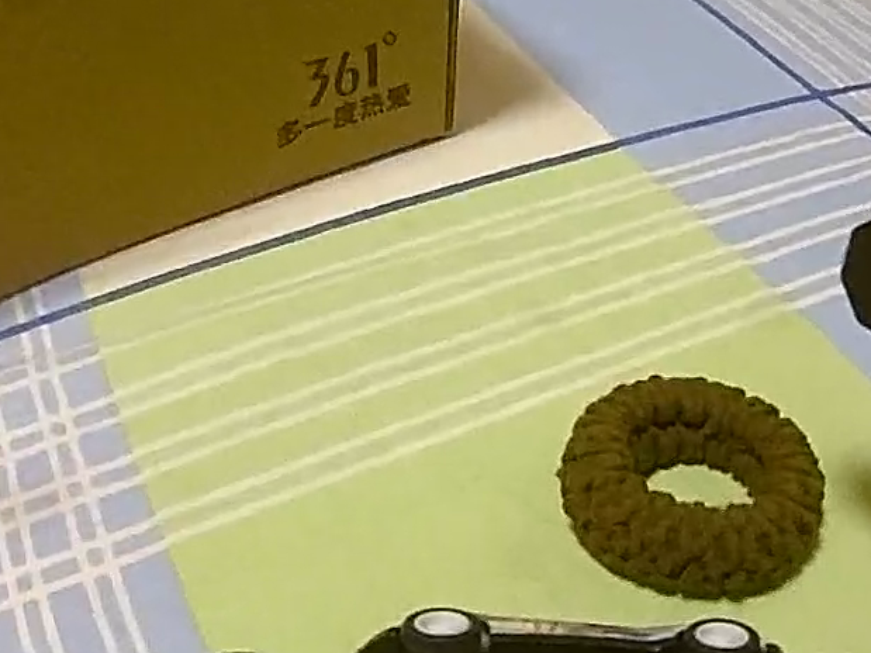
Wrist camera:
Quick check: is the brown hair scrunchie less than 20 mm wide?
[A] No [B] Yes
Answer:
[A]
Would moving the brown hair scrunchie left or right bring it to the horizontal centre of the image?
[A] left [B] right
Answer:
[A]
